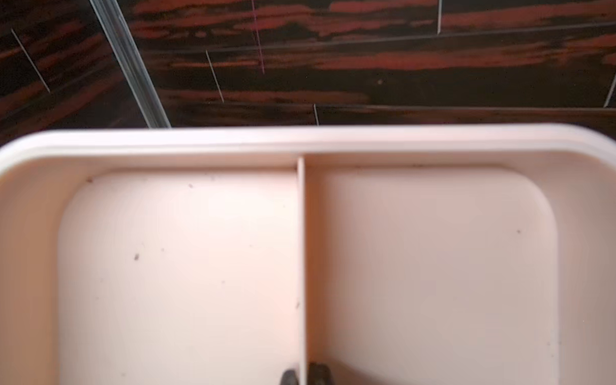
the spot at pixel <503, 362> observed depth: 4 inches
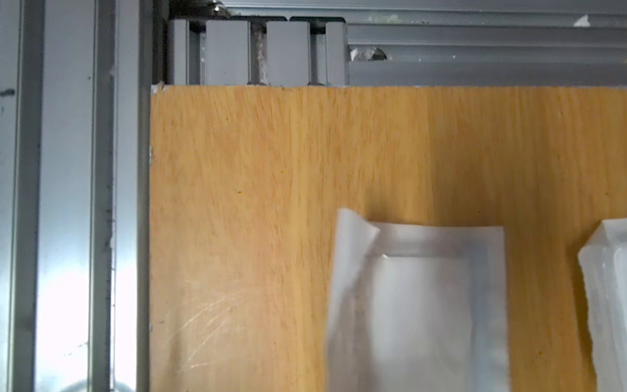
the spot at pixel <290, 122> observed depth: 7 inches
